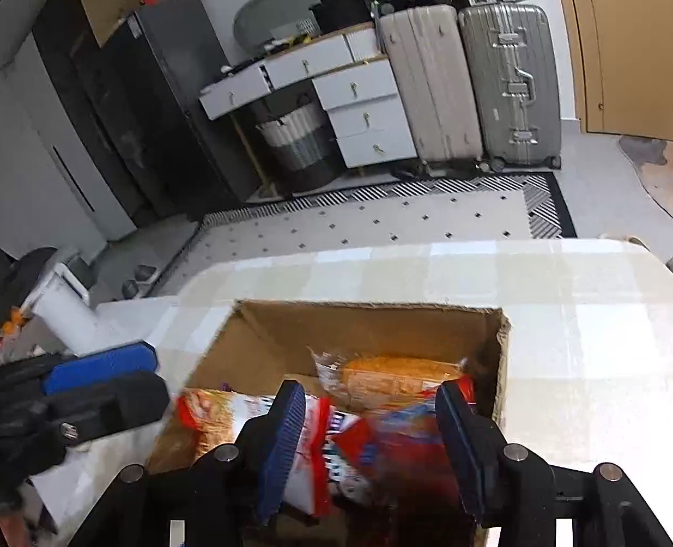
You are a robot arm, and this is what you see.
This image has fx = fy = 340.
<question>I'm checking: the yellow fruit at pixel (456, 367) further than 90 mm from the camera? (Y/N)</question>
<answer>Not found</answer>
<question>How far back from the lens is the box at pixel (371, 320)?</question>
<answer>Roughly 202 mm</answer>
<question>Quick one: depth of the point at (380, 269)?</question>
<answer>Roughly 390 mm</answer>
